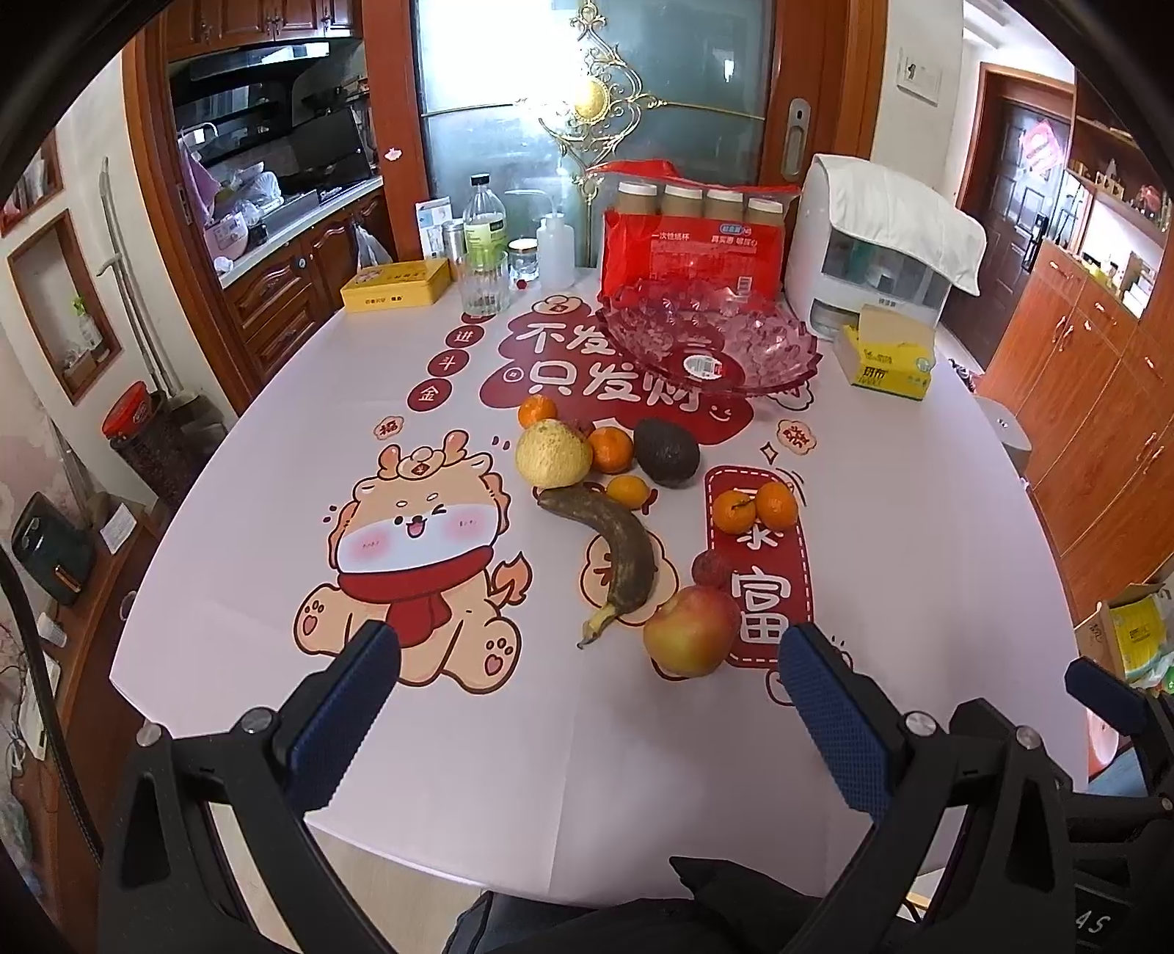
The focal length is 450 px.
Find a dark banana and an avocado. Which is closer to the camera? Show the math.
Dark banana: at (616, 551), depth ≈ 35.6 cm
Avocado: at (666, 450), depth ≈ 39.2 cm
Depths: 35.6 < 39.2
Closer: dark banana
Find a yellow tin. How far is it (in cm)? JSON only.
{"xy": [396, 285], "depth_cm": 64.6}
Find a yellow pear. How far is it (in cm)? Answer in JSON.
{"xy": [552, 456], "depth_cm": 37.1}
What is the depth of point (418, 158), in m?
0.608
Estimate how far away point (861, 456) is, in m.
0.457
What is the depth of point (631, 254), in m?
0.573
